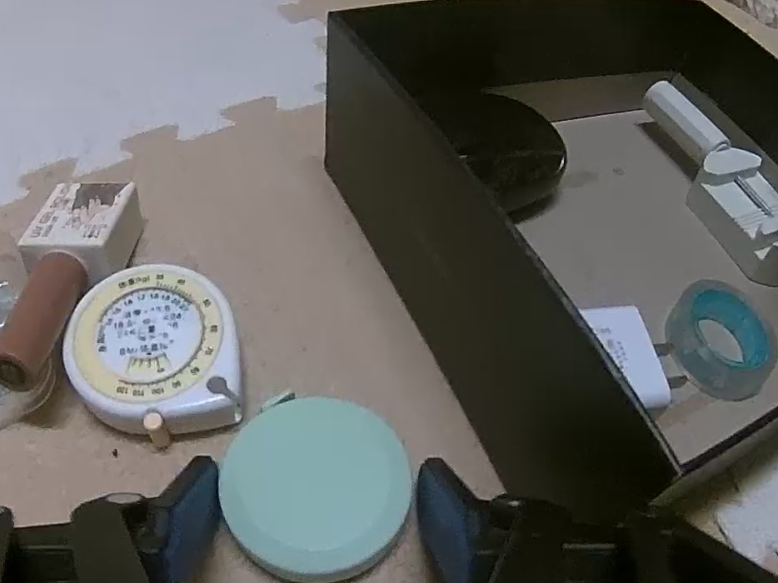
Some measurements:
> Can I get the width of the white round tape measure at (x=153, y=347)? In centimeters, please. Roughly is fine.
5cm
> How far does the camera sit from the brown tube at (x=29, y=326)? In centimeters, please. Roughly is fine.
16cm
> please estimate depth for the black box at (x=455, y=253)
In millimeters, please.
156mm
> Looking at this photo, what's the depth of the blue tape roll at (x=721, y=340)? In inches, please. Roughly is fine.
8in
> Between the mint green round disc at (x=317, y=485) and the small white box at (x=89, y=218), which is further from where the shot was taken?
The small white box
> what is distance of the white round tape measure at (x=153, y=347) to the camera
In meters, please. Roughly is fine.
0.17m
